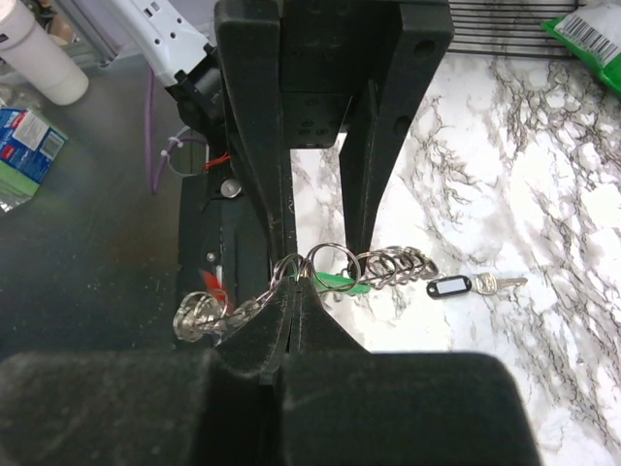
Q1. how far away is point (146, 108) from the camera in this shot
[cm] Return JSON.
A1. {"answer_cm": 62.2}

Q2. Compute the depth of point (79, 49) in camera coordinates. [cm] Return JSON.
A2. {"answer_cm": 73.6}

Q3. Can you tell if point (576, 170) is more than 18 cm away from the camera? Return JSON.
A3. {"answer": true}

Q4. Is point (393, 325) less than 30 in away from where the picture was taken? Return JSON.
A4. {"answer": true}

